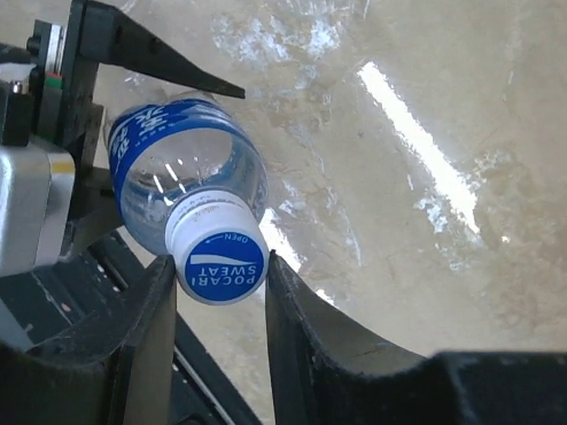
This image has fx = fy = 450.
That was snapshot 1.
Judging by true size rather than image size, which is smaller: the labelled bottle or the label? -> label
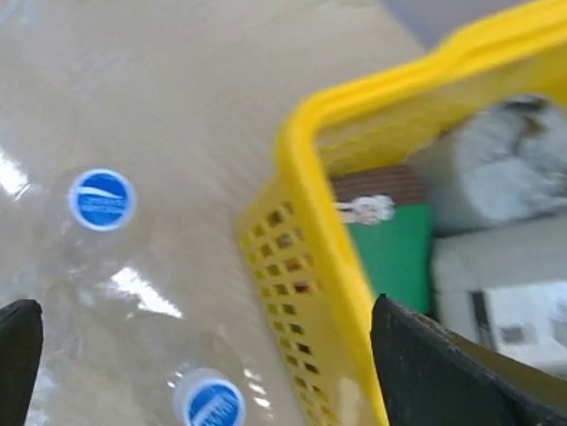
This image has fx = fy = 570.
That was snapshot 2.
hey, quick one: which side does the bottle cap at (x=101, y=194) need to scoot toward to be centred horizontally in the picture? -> right
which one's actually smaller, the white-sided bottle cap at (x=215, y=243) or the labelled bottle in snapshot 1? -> white-sided bottle cap
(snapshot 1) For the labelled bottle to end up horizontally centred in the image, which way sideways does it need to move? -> right
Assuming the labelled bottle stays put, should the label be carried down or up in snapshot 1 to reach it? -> up
